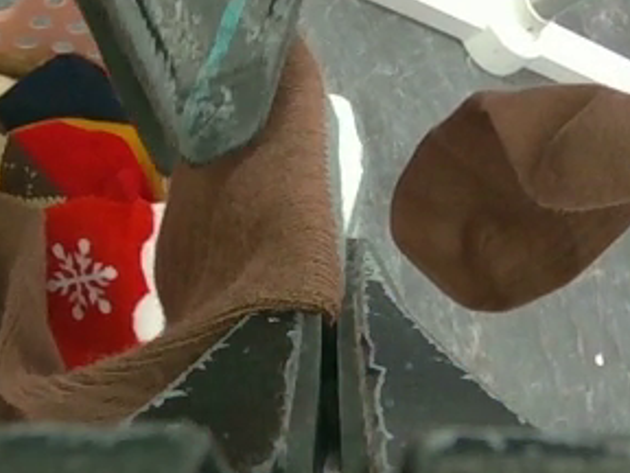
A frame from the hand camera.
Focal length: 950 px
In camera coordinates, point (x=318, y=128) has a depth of 6 inches.
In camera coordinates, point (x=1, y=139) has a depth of 13 inches.
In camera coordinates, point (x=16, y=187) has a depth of 13 inches.
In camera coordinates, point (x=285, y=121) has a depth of 6 inches.
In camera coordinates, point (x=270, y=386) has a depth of 3 inches.
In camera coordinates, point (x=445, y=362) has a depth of 4 inches.
